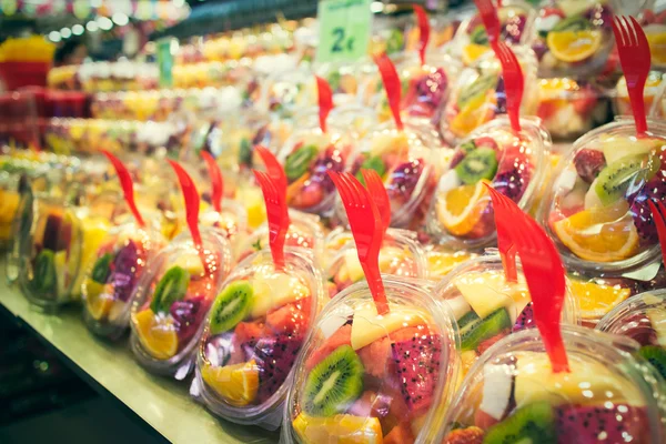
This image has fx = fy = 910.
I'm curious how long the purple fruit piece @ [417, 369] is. Roughly 1.9 in at its longest.
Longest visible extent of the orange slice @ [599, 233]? Approximately 2.3 in.
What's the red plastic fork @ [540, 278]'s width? 0.9 in, roughly.
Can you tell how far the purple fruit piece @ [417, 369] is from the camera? 22.3 in or so.
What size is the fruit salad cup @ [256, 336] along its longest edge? Looks like 5.3 in.
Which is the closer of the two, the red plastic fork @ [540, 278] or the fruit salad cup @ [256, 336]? The red plastic fork, it seems.
